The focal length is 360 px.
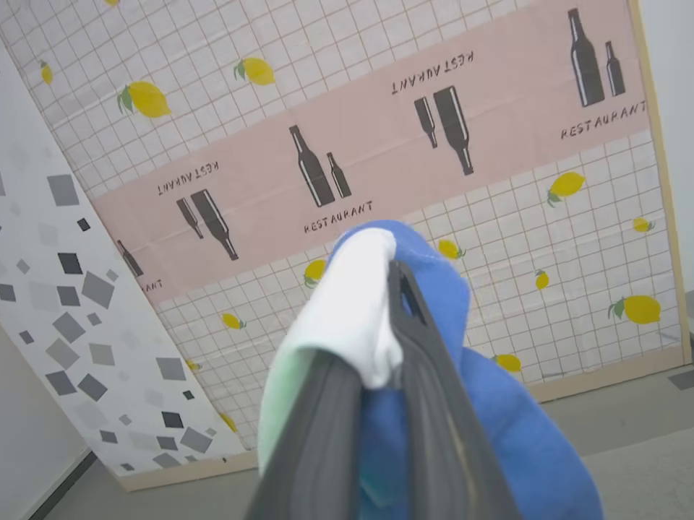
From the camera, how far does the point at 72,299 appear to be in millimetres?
969

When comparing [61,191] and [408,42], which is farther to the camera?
[61,191]

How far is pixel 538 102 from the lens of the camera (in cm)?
66.5

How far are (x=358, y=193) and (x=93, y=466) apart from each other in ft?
5.332

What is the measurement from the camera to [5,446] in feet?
4.129

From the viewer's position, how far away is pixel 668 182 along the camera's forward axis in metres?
0.678

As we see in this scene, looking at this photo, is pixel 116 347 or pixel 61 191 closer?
pixel 61 191

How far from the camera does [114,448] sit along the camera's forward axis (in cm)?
116.2

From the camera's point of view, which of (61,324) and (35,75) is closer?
(35,75)

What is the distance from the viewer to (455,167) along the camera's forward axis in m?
0.730

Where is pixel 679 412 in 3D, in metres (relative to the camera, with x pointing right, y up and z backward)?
(0.752, -0.348, -0.736)

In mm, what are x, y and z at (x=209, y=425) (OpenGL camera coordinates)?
(-405, -489, -1067)

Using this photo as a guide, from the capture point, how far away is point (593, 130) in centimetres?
66.6

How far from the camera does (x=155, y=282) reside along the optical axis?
92.0 cm

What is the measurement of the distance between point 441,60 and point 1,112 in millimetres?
997

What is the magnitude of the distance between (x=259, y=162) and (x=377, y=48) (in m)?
0.338

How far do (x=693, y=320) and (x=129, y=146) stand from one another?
4.787 feet
